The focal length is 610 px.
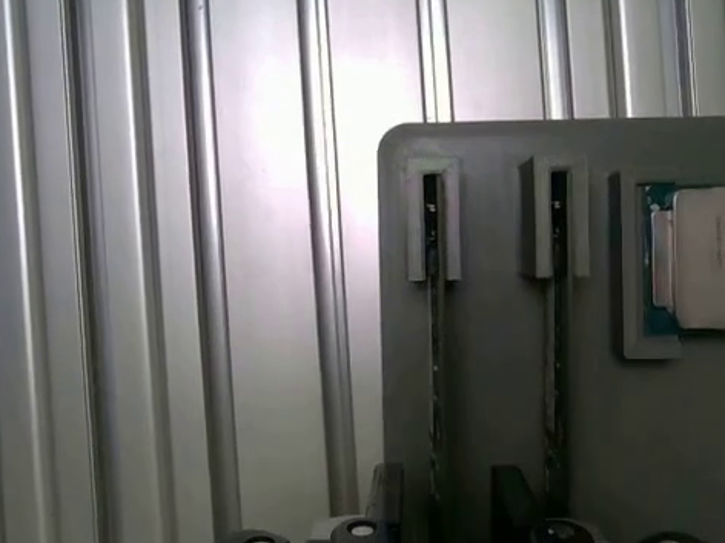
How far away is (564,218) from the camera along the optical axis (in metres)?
0.171

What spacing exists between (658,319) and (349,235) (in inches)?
3.94

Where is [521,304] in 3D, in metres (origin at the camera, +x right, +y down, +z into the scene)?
(0.050, 0.010, 0.189)

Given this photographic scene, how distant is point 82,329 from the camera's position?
21.2 cm

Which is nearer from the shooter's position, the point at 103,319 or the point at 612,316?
the point at 612,316

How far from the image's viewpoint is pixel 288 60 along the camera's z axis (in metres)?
0.204

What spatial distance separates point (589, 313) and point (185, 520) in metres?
0.152

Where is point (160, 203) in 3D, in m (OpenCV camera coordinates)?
(-0.068, -0.023, 0.209)

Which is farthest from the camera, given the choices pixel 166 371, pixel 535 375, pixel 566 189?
pixel 166 371

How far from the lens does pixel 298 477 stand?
0.678ft

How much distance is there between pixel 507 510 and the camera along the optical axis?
0.113m

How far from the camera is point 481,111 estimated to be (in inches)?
7.77

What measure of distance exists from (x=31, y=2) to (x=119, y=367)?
12.9 centimetres

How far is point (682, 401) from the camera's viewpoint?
18.6cm

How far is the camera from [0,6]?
21.1 centimetres

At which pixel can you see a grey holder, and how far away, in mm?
(679, 450), 186 mm

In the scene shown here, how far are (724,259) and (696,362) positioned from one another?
3.5 cm

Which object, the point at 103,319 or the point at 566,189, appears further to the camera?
the point at 103,319
